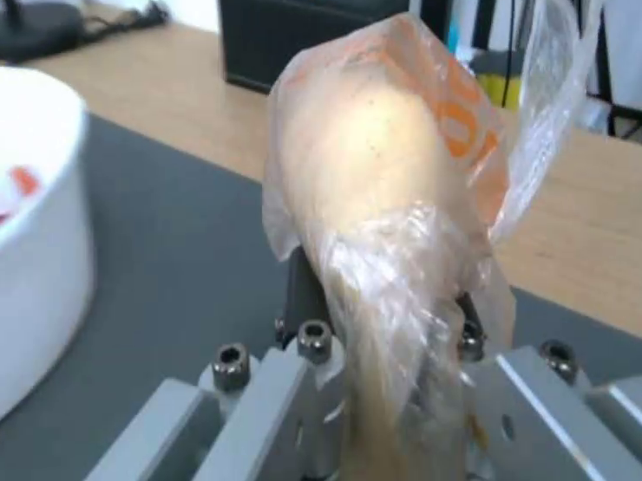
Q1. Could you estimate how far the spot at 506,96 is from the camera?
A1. 29.2 inches

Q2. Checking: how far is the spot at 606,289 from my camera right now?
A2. 11.5 inches

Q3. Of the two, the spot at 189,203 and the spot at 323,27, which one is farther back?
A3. the spot at 323,27

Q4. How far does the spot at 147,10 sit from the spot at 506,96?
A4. 24.3 inches

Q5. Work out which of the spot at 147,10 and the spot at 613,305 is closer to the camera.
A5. the spot at 613,305

